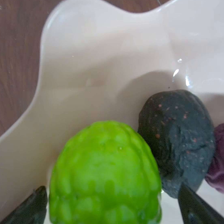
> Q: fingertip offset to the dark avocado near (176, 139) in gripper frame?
4.7 centimeters to the right, 2.7 centimeters up and 1.9 centimeters forward
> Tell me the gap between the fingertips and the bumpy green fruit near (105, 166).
roughly 2.8 centimeters
